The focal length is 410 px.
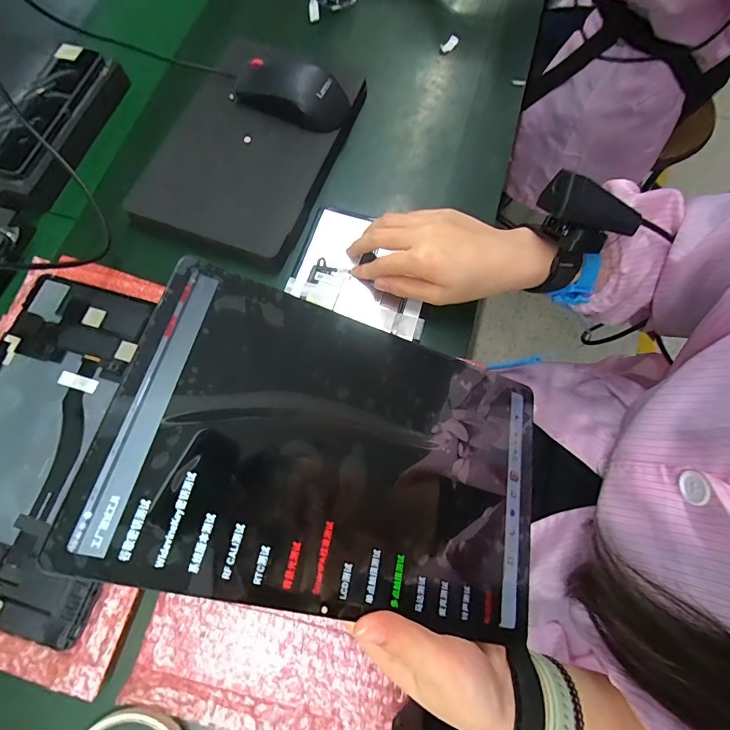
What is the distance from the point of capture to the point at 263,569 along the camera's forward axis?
0.197 meters

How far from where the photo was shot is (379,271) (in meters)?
0.342

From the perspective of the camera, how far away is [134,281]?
35.8cm

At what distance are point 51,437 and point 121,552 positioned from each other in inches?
7.75

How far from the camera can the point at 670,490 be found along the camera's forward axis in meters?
0.259

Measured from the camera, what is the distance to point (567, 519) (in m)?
0.405

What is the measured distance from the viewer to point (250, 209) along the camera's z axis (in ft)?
1.228

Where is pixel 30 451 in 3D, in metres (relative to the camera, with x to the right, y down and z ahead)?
(-0.257, 0.066, 0.312)

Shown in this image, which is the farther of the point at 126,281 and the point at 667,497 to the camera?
the point at 126,281

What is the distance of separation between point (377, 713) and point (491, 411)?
21.5cm

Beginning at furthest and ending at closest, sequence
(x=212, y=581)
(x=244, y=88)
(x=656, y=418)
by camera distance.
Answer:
(x=244, y=88), (x=656, y=418), (x=212, y=581)

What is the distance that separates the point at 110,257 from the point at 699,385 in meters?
0.480

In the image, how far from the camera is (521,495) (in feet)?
0.877

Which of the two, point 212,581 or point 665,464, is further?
point 665,464

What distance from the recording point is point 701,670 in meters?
0.200

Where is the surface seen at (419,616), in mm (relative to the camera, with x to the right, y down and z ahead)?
(29, 135, 218)

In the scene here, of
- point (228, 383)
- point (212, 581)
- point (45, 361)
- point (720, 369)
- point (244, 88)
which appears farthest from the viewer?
point (244, 88)

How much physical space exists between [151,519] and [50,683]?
18.8cm

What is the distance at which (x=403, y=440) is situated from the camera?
247 millimetres

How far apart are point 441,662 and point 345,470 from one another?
4.15 inches

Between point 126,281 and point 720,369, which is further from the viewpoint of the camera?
point 126,281

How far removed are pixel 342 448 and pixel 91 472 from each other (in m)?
0.120

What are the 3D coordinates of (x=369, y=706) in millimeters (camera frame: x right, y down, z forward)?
(3, 227, 270)
